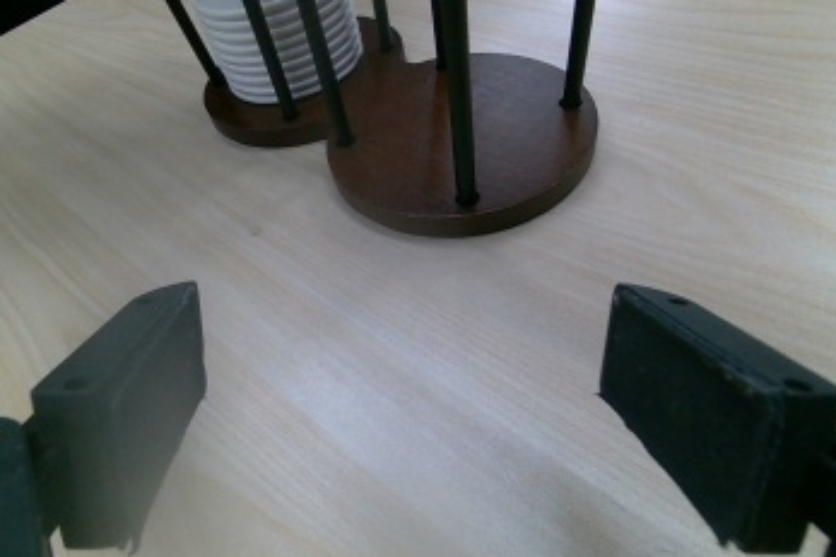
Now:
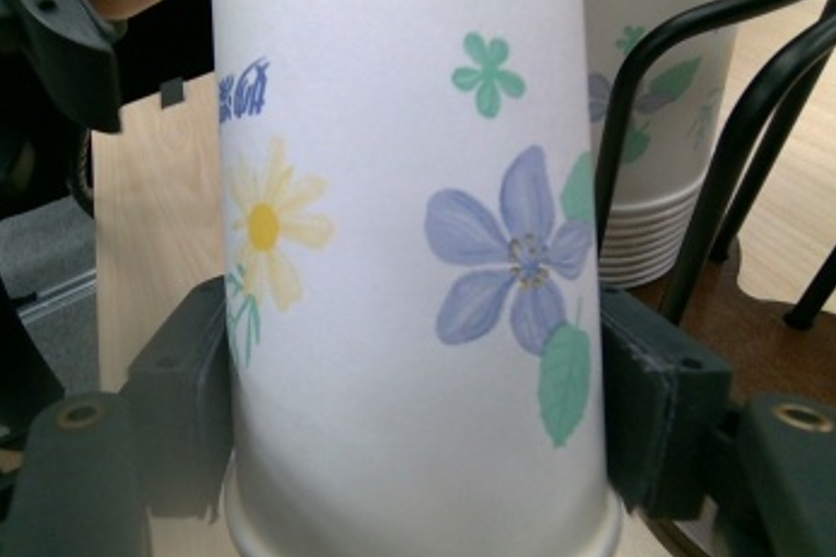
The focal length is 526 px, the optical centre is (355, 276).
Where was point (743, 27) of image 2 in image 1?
out of view
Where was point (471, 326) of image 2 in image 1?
out of view
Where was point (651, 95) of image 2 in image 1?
out of view
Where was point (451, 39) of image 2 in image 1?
out of view
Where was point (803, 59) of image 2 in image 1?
out of view
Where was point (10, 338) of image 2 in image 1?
out of view
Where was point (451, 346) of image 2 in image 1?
out of view
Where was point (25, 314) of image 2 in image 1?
out of view
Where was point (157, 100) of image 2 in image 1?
out of view
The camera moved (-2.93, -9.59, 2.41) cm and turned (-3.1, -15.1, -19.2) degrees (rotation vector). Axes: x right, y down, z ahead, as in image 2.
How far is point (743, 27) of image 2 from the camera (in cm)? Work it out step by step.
Same point in image 1: out of view, so can't triangulate
Depth by eye ≈ 34.0 cm
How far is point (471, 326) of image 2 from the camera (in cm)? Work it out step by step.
Same point in image 1: out of view, so can't triangulate
Depth by eye ≈ 5.2 cm
